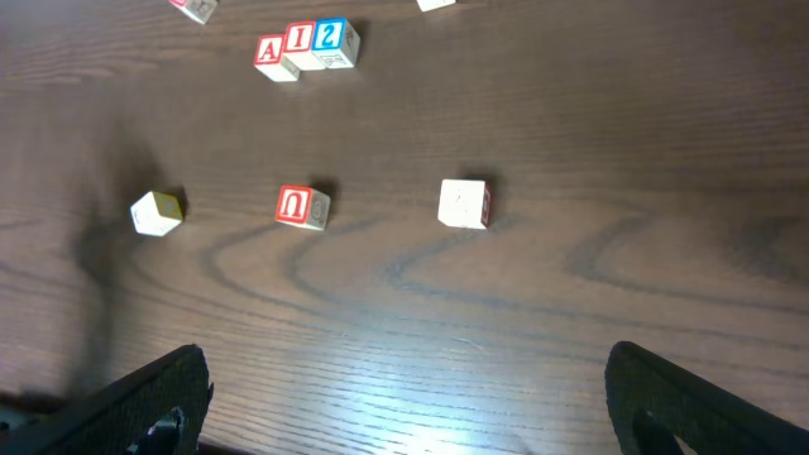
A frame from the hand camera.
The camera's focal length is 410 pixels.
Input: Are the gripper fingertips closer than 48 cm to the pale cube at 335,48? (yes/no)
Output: Yes.
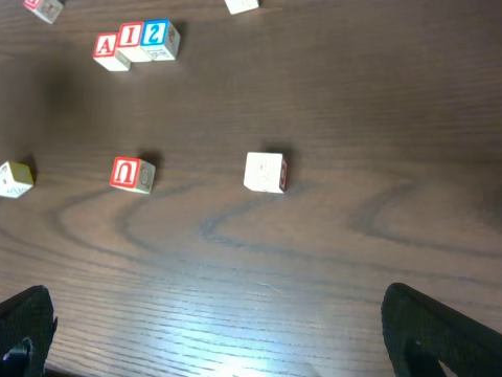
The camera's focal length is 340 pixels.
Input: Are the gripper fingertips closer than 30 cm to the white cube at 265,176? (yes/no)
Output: Yes.
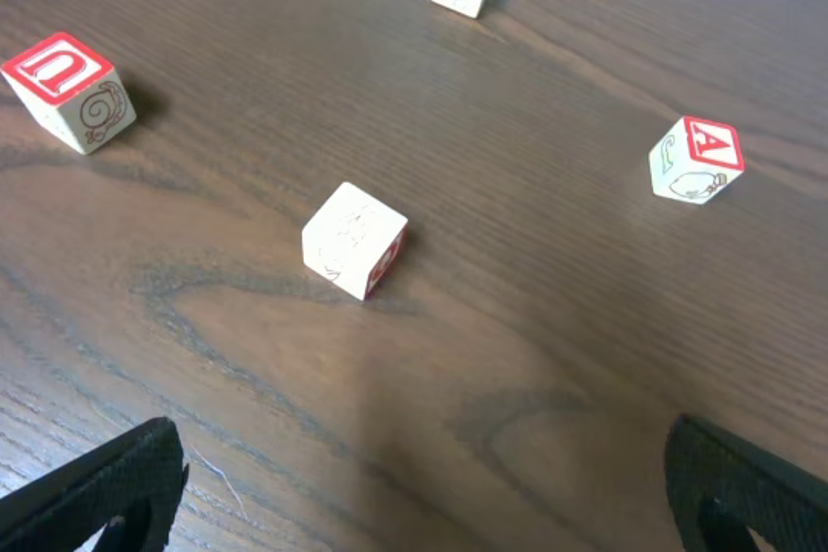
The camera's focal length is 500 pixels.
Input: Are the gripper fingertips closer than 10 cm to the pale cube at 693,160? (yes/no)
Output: No.
